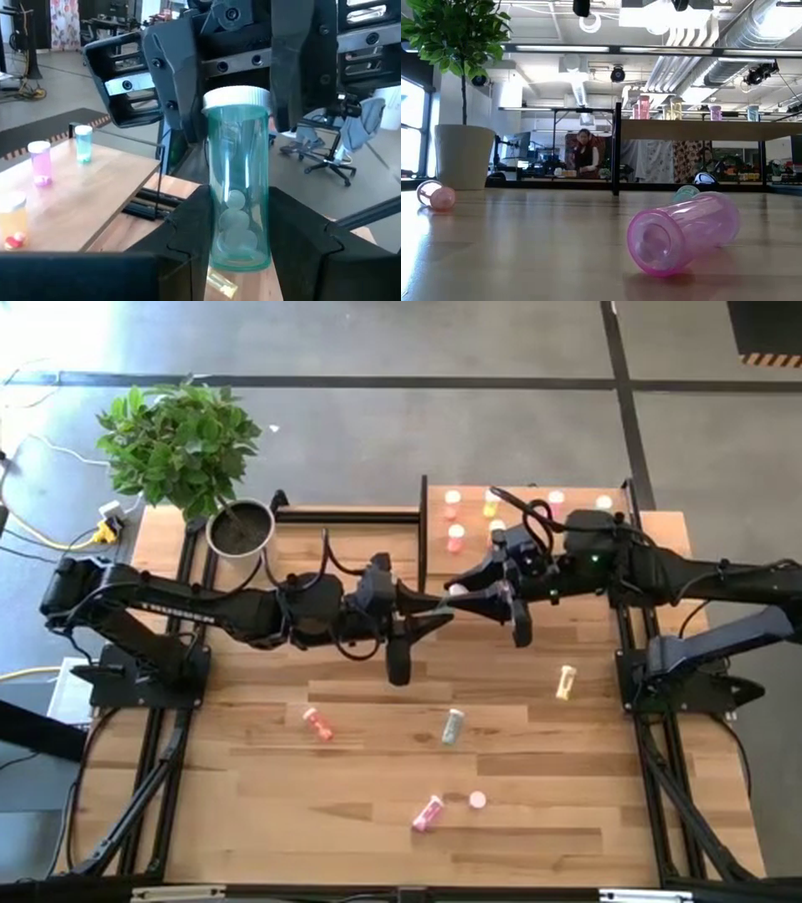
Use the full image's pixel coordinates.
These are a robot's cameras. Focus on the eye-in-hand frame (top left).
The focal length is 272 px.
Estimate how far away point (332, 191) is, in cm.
268.4
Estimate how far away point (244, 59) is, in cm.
13.6
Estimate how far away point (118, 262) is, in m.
0.034
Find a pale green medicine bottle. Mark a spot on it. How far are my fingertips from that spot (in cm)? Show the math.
Where the fingertips would meet: at (243, 199), depth ≈ 11.0 cm
Pale green medicine bottle: at (236, 180), depth ≈ 9.7 cm
Ahead = object depth − fingertip depth = 9.7 − 11.0 = -1.3 cm
Right of the fingertips ≈ -0.3 cm
Down from the fingertips ≈ -0.9 cm
Total distance = √(ahead² + right² + down²) = √((-1.3)² + (-0.3)² + (-0.9)²) = 1.6 cm
